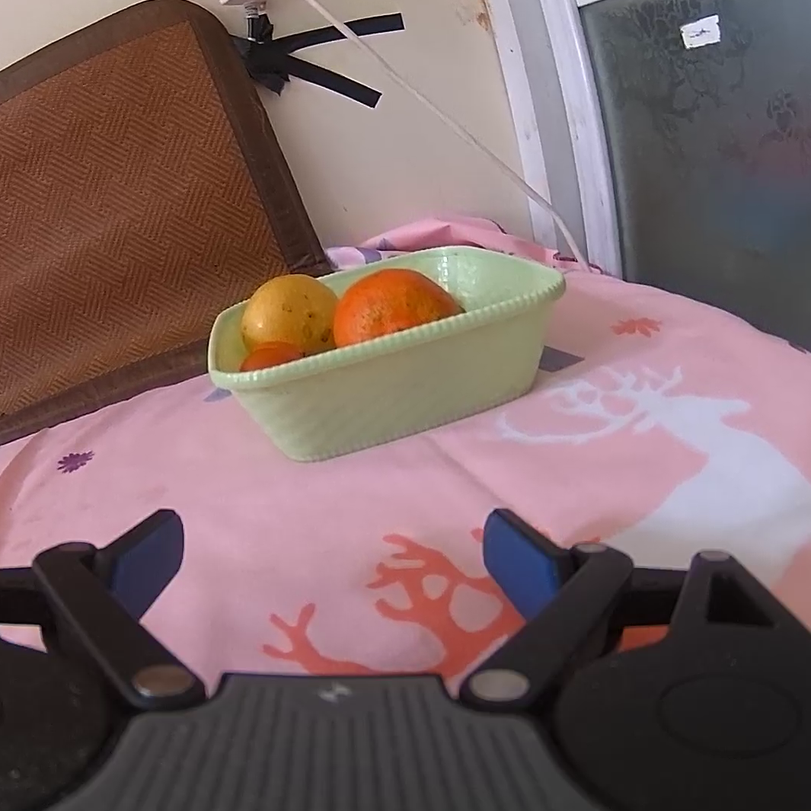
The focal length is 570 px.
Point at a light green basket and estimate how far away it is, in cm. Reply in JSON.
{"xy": [336, 401], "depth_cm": 24.2}
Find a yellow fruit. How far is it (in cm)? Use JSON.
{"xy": [290, 308], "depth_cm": 32.8}
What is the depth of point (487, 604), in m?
0.156
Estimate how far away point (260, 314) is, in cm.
32.9
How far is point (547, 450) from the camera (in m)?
0.221
